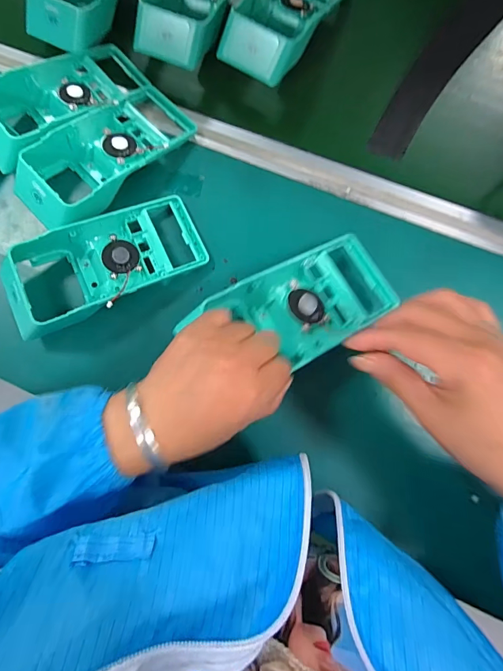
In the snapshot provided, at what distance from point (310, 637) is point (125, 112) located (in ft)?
1.471

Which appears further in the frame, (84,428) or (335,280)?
(335,280)

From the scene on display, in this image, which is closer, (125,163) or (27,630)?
(27,630)

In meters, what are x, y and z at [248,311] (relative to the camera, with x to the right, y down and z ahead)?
(-0.006, -0.026, 0.360)

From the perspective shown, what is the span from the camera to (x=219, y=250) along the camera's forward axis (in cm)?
38.5

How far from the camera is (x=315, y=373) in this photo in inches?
14.64

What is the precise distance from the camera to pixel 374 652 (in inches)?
9.29

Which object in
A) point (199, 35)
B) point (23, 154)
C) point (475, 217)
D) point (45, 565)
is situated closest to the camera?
point (45, 565)

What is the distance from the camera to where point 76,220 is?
0.335 metres

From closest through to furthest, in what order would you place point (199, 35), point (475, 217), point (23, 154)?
point (23, 154)
point (199, 35)
point (475, 217)

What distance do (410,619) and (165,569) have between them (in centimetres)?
13.1

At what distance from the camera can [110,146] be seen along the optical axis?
1.173 feet

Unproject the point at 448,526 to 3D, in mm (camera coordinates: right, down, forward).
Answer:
(153, 146, 372)

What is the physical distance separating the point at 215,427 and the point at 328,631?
0.119m

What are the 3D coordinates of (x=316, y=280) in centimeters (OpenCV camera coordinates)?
(5.5, -5.3, 35.7)

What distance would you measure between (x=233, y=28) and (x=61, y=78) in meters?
0.197

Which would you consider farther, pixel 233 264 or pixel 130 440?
pixel 233 264

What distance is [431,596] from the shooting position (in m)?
0.251

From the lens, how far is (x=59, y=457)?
24.8cm

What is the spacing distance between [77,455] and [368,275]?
11.08 inches

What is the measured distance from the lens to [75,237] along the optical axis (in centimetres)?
34.4

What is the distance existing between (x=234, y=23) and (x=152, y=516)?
0.448 meters

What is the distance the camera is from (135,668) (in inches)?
7.10
